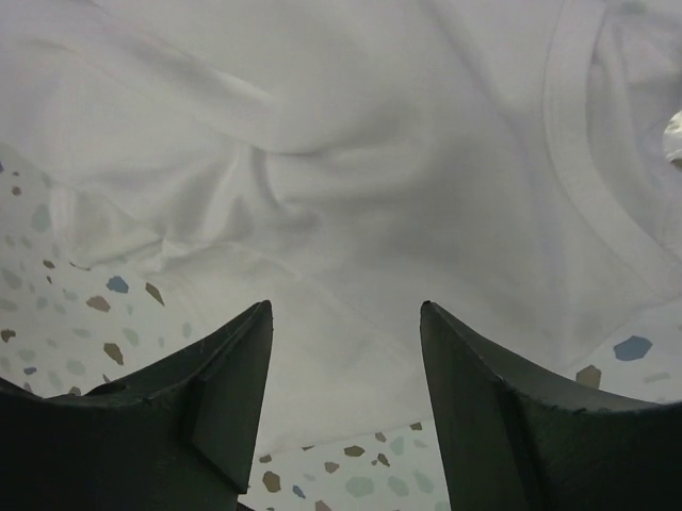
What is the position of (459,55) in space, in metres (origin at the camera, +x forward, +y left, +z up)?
(0.182, -0.048, 0.090)

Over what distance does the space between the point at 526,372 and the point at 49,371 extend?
0.378 metres

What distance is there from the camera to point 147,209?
0.256 meters

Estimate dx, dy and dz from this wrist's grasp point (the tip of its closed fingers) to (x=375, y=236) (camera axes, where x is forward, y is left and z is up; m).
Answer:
(0.069, -0.015, 0.031)

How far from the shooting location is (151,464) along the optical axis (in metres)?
0.061

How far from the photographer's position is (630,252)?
185 millimetres

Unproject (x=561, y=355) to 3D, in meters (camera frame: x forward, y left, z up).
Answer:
(0.207, -0.105, -0.046)

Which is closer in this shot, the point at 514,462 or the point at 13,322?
the point at 514,462

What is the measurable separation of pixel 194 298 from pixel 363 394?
0.122 metres

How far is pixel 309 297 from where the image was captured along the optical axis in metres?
0.240

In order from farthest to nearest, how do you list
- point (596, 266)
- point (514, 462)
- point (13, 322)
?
point (13, 322), point (596, 266), point (514, 462)

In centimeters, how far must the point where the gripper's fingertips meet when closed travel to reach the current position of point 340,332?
9.5

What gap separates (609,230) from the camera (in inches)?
7.27

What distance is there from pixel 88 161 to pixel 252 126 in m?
0.119

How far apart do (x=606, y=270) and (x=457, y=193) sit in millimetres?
76

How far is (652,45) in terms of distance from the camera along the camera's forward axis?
0.161 m

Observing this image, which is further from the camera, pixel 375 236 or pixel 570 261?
pixel 375 236

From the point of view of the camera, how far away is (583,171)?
0.594 feet

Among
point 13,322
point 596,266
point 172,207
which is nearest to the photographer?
point 596,266

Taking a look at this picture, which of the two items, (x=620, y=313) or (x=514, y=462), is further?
(x=620, y=313)

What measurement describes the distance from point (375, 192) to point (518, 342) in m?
0.105

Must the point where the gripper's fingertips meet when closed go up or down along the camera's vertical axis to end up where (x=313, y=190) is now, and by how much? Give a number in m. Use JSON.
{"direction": "up", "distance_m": 0.056}

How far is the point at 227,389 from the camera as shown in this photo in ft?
0.312

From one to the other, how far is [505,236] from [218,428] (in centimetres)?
15.7

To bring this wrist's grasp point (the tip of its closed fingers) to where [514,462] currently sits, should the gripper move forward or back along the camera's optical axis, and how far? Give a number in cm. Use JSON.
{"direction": "back", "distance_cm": 8.3}

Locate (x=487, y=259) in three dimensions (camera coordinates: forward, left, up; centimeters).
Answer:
(20.4, -6.7, 0.1)

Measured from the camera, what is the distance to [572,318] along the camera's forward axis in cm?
20.1
